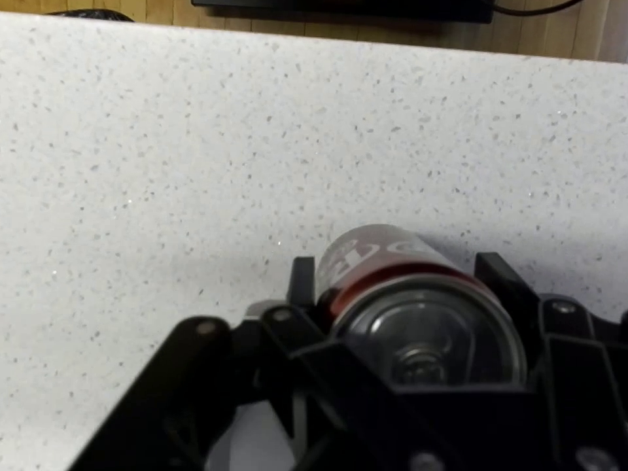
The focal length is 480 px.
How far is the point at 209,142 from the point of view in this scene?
10.01 inches

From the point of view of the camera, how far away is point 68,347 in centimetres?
27.5

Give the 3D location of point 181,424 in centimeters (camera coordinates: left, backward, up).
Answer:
(2.5, -8.9, -3.5)

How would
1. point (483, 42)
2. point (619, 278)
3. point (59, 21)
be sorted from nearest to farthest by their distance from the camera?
point (59, 21)
point (619, 278)
point (483, 42)

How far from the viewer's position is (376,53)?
24.6 centimetres

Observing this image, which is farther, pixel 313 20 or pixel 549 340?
pixel 313 20

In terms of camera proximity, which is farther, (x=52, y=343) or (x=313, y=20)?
(x=313, y=20)

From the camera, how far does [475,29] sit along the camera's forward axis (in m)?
1.056

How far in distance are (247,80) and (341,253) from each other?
11.6 cm

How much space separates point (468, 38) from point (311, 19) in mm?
350

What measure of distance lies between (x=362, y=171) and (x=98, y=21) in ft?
0.509

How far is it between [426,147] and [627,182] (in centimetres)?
10.8

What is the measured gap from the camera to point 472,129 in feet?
0.831

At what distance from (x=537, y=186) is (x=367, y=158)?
9.2 centimetres

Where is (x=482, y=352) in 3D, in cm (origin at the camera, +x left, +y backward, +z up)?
(-4.8, -13.9, -3.4)

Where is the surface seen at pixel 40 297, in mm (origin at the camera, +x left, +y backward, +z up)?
(155, -270, -36)

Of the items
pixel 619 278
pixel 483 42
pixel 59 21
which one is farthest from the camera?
pixel 483 42

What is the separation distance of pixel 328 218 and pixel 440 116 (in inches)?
3.13

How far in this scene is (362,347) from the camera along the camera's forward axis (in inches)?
5.40

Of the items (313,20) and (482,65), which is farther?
(313,20)

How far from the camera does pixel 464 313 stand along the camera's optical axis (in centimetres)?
13.9

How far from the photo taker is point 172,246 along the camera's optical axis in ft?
0.869

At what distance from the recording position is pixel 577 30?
1048mm
